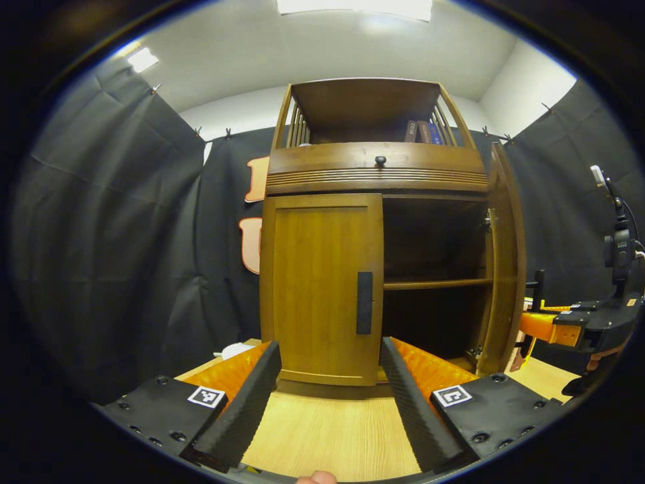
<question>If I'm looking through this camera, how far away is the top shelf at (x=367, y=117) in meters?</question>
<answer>0.819 meters</answer>
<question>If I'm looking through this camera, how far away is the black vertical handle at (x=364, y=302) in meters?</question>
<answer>0.415 meters</answer>
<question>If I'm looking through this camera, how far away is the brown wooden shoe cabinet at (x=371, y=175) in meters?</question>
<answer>0.476 meters</answer>
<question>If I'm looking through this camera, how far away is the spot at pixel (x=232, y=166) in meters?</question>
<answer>1.164 meters</answer>
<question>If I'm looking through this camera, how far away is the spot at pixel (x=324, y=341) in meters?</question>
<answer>0.456 meters</answer>
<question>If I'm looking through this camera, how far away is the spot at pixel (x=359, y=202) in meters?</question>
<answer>0.472 meters</answer>
